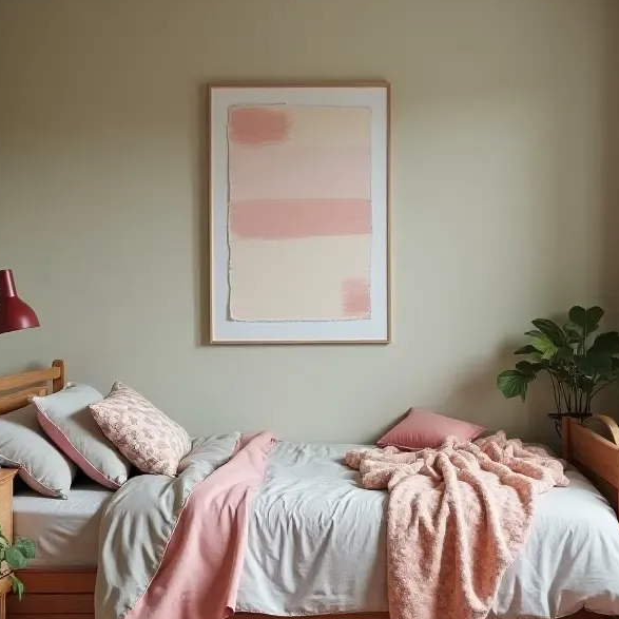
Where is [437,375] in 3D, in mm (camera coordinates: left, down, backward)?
(-542, 282, -4239)

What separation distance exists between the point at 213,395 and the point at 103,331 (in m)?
0.53

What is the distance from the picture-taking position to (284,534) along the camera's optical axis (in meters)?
3.13

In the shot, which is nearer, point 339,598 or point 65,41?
point 339,598

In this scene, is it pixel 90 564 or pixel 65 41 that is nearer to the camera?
pixel 90 564

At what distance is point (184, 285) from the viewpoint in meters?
4.29

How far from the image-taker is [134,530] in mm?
3133

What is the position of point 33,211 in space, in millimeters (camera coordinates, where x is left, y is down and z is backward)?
(1145, -402, -4314)

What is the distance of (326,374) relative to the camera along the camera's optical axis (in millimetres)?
4265

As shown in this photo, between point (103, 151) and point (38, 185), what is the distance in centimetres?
31

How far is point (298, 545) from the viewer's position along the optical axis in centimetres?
312

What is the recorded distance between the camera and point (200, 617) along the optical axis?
3.10 meters

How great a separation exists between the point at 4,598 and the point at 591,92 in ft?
9.84

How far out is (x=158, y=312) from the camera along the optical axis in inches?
169

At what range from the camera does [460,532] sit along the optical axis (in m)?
3.04

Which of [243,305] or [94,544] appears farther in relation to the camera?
[243,305]

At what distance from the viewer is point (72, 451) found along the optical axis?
340cm

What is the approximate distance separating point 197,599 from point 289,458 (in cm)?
88

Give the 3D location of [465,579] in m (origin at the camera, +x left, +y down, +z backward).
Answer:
(-0.47, 0.82, -2.99)

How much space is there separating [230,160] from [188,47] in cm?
50

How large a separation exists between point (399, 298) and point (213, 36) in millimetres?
1334
